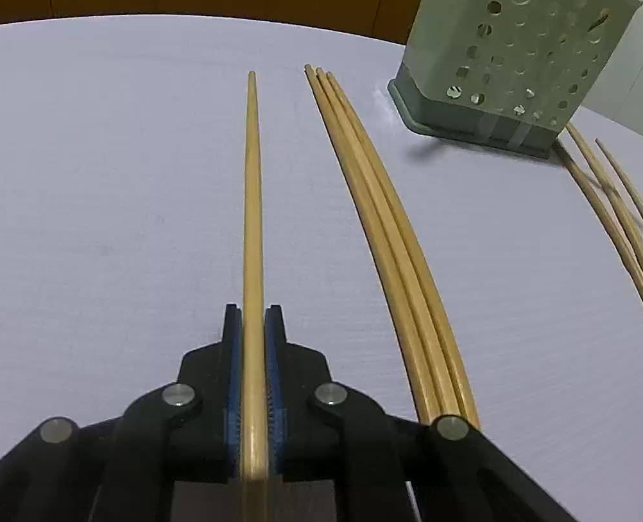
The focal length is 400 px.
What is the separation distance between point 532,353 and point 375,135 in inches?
5.68

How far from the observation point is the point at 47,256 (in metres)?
0.13

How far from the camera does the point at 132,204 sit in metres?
0.15

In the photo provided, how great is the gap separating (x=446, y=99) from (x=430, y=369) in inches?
6.23

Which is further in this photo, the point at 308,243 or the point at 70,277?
the point at 308,243

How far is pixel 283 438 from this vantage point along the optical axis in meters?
0.07

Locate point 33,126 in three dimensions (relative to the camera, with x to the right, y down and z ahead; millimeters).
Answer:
(-153, -71, 161)

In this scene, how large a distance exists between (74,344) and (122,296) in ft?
0.08

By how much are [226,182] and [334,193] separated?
0.164 ft

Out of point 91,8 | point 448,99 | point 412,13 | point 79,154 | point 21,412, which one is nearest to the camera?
point 21,412

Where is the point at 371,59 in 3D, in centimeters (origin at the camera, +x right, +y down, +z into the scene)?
(4.4, -15.4, 27.7)

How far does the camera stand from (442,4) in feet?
0.59

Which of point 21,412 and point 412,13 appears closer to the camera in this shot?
point 21,412

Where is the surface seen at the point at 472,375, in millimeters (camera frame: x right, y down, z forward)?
(62, 46, 146)

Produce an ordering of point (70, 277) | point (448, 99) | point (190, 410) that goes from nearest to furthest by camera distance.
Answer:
point (190, 410) < point (70, 277) < point (448, 99)

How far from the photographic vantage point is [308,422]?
7.5 cm

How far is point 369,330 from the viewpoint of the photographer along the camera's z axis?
0.480 ft

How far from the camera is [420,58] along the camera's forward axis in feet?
0.70

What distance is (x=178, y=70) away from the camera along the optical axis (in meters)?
0.21

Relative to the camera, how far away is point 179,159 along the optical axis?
0.563ft

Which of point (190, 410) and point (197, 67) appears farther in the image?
point (197, 67)

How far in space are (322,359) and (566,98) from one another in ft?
0.82
